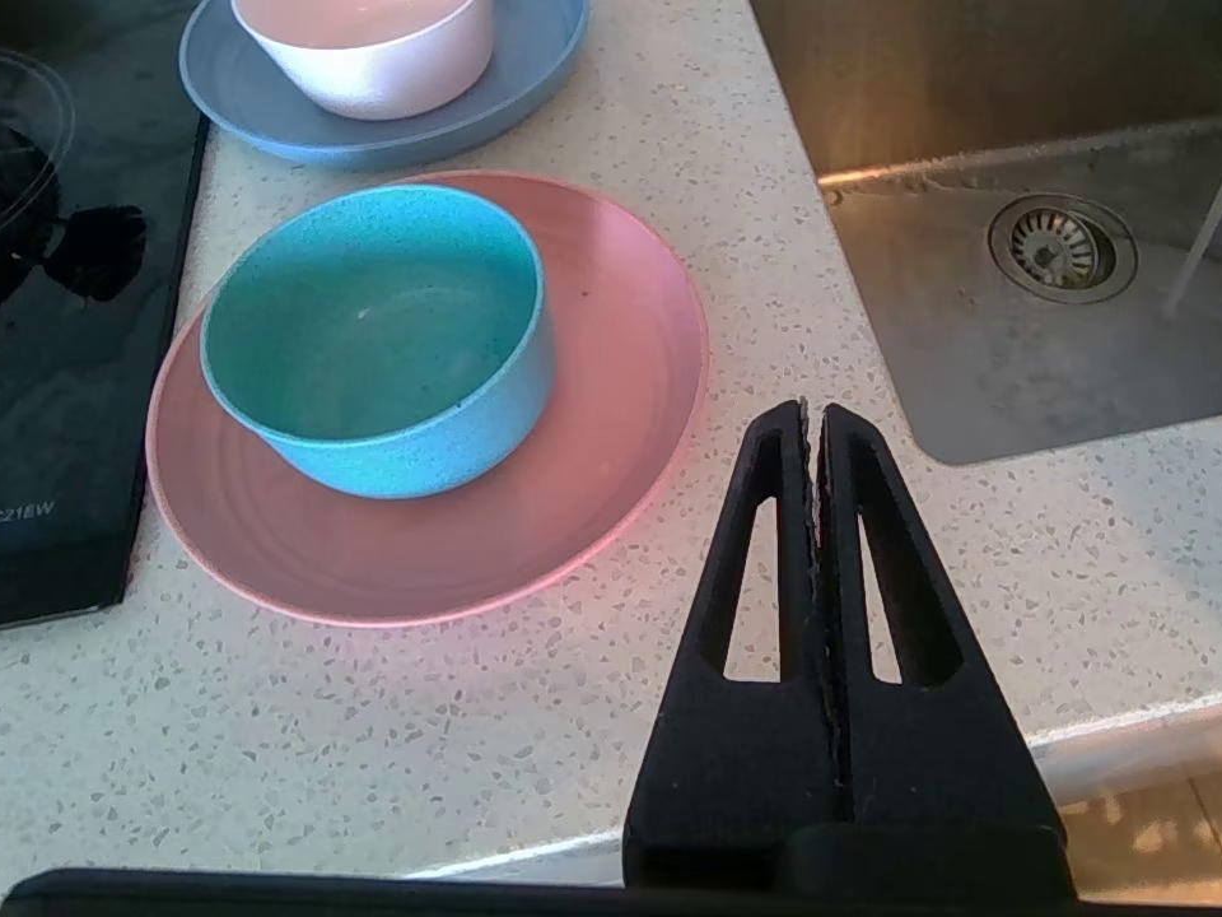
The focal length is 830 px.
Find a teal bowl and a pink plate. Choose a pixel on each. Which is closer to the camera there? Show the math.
Teal bowl: at (378, 348), depth ≈ 32.7 cm
Pink plate: at (339, 558), depth ≈ 29.3 cm
Compare the depths: 29.3 < 32.7
Closer to the camera: pink plate
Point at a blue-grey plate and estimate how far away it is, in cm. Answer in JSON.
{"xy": [247, 97], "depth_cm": 39.4}
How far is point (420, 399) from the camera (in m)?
0.320
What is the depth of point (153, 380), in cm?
33.4
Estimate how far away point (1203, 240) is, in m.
0.678
